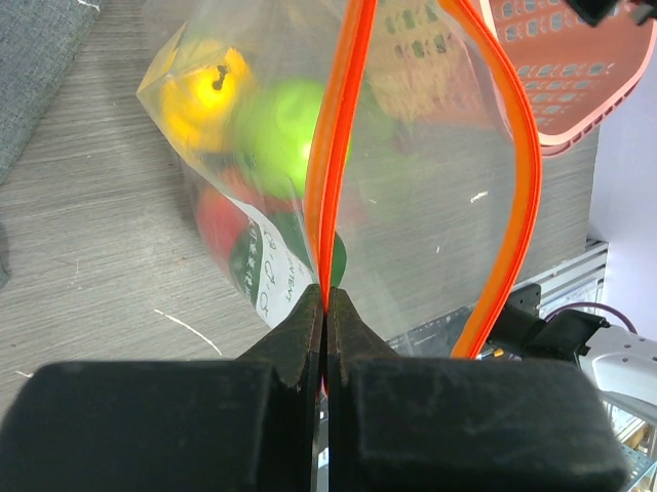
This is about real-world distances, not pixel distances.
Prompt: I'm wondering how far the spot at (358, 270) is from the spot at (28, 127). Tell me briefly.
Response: Looks like 314 mm.

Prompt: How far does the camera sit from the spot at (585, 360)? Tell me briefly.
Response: About 449 mm.

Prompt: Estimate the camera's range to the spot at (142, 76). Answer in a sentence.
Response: It's about 296 mm away.

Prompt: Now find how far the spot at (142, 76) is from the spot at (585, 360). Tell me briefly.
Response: 521 mm or so.

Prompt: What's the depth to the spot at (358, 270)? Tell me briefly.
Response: 447 mm from the camera.

